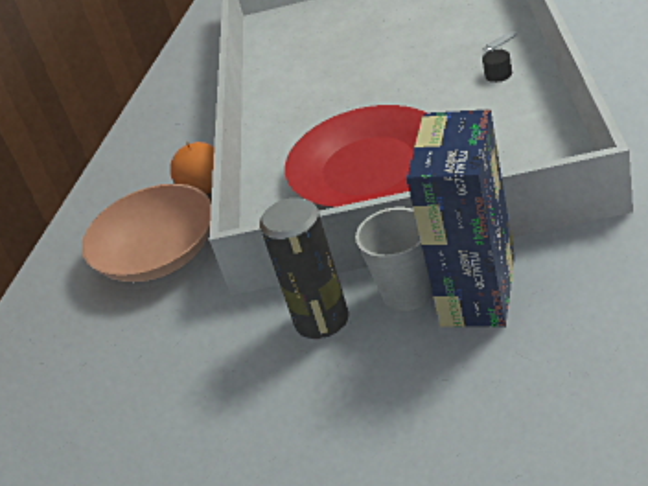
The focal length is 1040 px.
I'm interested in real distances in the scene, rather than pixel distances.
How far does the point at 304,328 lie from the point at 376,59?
481 mm

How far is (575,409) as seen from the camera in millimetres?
848

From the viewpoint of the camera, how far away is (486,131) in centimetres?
86.2

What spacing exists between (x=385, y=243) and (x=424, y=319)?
0.080 meters

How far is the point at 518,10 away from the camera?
1.328m

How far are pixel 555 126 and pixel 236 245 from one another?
1.245ft

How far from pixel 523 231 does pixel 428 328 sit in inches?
5.76

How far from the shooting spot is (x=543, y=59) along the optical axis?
122.9 cm

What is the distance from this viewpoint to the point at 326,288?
93.3 cm

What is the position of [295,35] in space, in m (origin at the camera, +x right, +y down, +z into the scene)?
(-0.039, -0.285, 1.414)

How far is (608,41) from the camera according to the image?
48.52 inches

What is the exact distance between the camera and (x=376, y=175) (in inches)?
44.38

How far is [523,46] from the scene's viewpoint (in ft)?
4.135

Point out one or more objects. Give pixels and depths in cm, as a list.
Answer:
- can (304, 267): 90.9 cm
- cap (497, 65): 120.1 cm
- bowl (148, 232): 114.9 cm
- plate (356, 155): 116.4 cm

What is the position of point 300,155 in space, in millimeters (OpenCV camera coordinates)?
(-26, -99, 1167)
